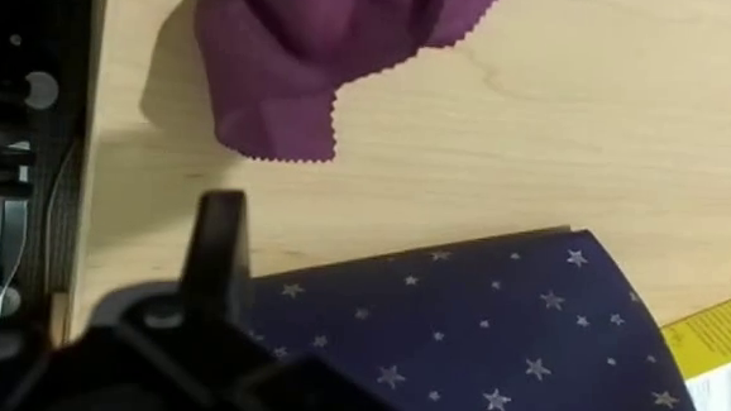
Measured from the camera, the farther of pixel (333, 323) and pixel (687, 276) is pixel (687, 276).
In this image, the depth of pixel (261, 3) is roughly 26 cm.
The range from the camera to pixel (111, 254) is 33 cm.
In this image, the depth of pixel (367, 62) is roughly 27 cm.
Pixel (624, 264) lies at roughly 40 cm from the camera.
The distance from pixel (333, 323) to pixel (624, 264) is 14 cm.
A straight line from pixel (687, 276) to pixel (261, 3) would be 24 cm long.
